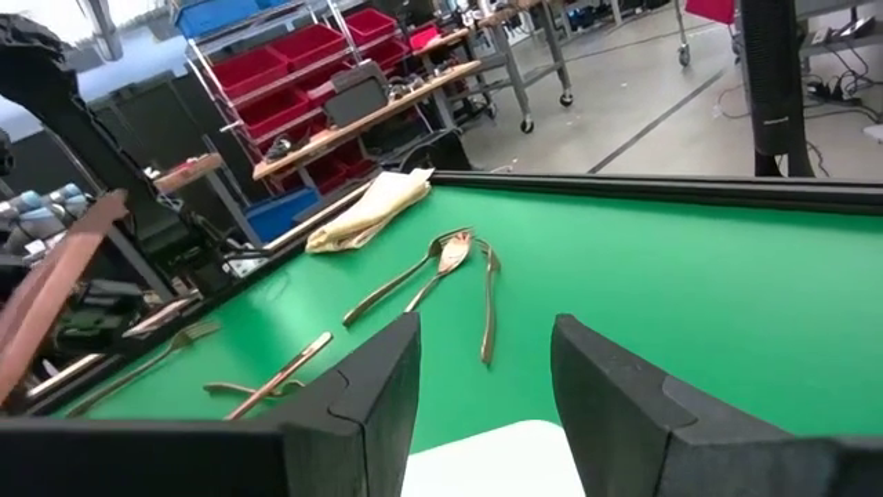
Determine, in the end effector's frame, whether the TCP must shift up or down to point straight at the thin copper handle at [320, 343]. down
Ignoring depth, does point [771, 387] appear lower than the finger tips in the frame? yes
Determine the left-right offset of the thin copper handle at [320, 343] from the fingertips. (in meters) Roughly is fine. left by 0.13 m
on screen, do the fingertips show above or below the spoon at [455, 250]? below
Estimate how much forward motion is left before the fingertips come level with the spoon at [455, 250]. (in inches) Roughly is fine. approx. 14 in
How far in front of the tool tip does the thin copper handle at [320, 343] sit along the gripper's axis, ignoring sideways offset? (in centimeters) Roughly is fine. approx. 28 cm
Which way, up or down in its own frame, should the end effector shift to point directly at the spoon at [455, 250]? down
